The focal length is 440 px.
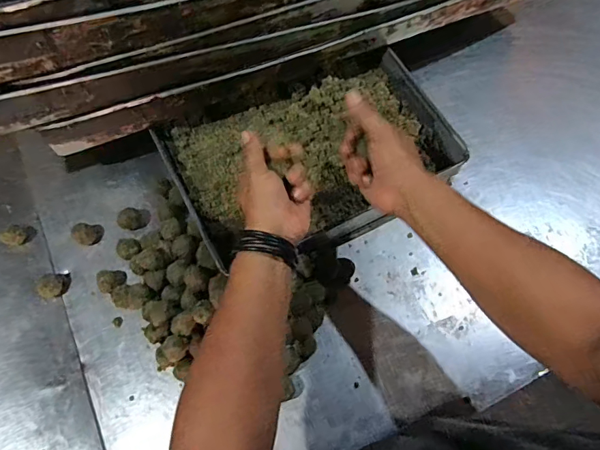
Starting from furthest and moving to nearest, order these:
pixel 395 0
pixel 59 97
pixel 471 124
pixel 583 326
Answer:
1. pixel 471 124
2. pixel 395 0
3. pixel 59 97
4. pixel 583 326

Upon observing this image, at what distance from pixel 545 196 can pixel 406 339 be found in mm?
290

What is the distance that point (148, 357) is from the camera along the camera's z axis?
560 mm

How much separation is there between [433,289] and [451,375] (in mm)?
107

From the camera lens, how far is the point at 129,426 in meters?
0.529

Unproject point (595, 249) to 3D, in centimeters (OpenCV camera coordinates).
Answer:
(39.4, 3.2, 59.0)

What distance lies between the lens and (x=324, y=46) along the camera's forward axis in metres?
0.609

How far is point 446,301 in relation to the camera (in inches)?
22.47

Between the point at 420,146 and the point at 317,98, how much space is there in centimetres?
16.3

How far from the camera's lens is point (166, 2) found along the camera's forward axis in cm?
46.2

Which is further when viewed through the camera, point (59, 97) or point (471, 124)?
point (471, 124)

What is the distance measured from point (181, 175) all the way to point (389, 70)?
35.3 cm

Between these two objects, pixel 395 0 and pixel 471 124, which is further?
pixel 471 124

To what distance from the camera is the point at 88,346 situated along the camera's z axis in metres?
0.574

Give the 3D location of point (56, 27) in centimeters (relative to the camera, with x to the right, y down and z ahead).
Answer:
(-24.3, -19.7, 44.3)

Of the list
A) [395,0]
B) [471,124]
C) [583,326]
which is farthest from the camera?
[471,124]

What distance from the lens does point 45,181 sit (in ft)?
2.218

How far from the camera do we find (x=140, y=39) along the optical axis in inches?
19.20

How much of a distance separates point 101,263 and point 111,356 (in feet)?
0.425

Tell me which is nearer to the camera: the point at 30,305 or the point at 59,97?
the point at 59,97

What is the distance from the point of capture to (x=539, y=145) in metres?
0.662

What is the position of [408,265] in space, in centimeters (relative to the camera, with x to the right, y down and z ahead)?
(14.6, 5.4, 59.4)

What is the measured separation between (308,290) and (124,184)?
32.8 cm
